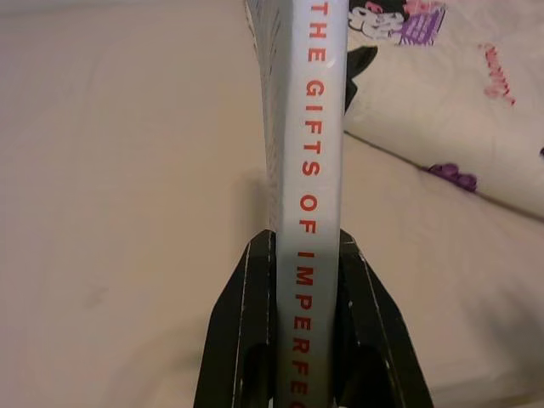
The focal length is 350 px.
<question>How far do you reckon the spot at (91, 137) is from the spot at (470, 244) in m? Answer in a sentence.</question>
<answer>The segment joining the spot at (91, 137) and the spot at (470, 244) has a length of 0.558 metres.</answer>
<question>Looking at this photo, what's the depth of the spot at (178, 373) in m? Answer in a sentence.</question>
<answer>The estimated depth of the spot at (178, 373) from the camera is 0.347 metres.</answer>
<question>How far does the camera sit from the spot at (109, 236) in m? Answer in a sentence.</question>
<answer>The camera sees the spot at (109, 236) at a depth of 0.420 metres.</answer>
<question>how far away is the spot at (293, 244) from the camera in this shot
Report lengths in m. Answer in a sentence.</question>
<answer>Along the camera's viewing axis, the spot at (293, 244) is 0.070 metres out.</answer>
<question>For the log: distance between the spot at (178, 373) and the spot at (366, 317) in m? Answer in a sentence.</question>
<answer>The direct distance between the spot at (178, 373) and the spot at (366, 317) works out to 0.340 metres.</answer>
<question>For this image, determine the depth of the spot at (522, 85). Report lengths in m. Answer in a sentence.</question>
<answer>The photo places the spot at (522, 85) at a depth of 0.517 metres.</answer>
